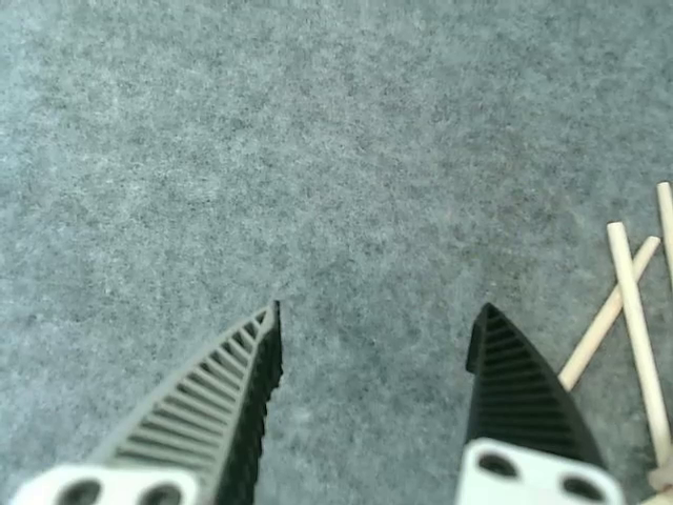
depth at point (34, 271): 17.6 cm.
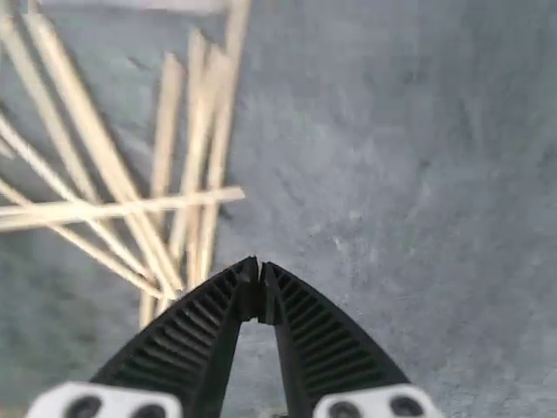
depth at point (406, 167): 23.7 cm.
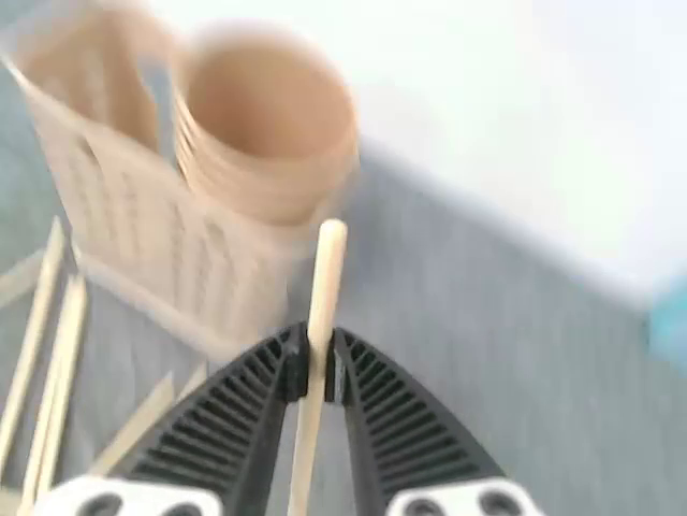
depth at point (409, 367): 37.7 cm.
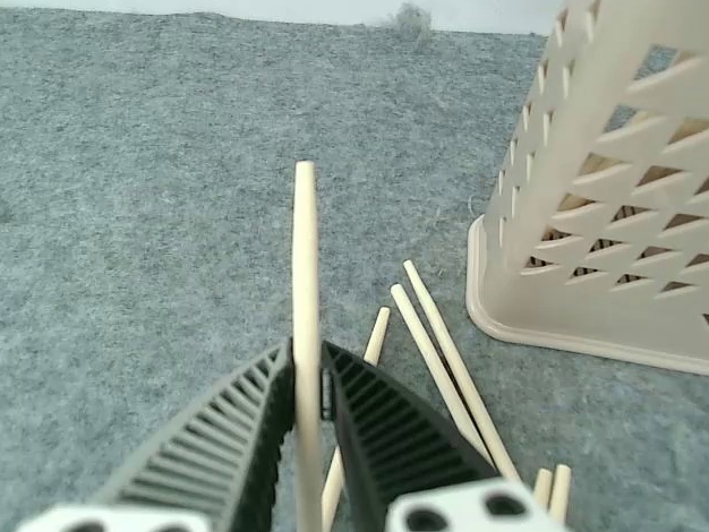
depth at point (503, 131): 30.2 cm.
